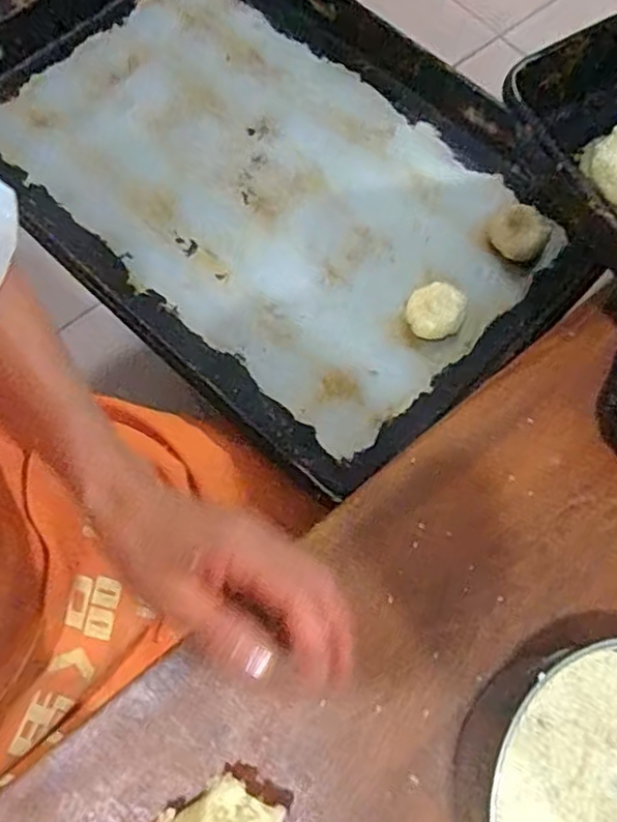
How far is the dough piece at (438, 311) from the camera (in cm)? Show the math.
Edge pixels: (404, 311), (465, 311)
True size ≈ 5.5 cm
Size in the image = 465 - 404 = 61 px
Focal length ≈ 660 px
Distance from the camera = focal length * true size / size in the image = 660 * 5.5 / 61 = 59.5 cm
